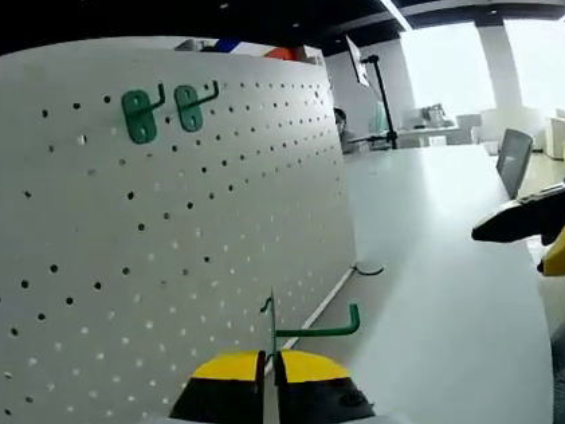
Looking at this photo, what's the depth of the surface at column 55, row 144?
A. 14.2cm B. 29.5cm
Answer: A
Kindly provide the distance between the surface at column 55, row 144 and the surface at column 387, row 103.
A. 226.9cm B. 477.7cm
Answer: A
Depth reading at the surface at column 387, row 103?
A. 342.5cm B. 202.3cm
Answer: B
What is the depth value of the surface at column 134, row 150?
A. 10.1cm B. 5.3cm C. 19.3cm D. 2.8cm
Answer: C
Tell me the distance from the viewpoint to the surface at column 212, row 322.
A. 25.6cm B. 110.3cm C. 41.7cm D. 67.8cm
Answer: A
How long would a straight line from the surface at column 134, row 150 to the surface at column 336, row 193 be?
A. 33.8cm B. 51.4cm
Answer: A
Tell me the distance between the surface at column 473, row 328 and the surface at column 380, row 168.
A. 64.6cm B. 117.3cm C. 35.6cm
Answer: B
